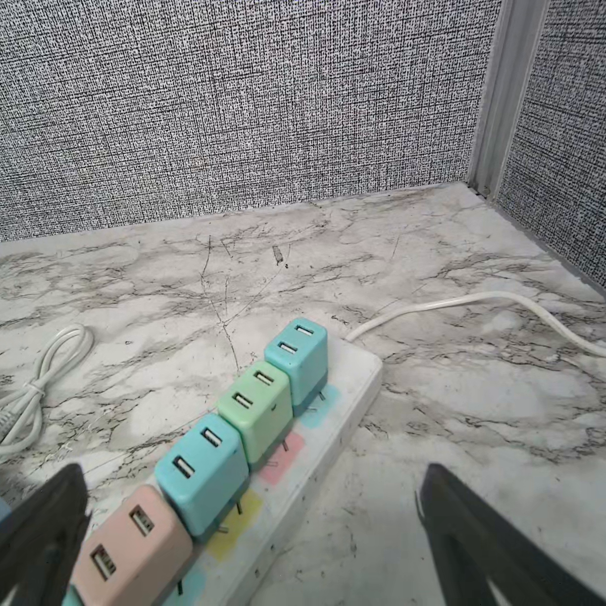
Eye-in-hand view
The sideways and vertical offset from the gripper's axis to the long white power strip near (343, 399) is 0.06 m to the right and 0.08 m down.
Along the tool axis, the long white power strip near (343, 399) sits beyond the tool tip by 0.12 m.
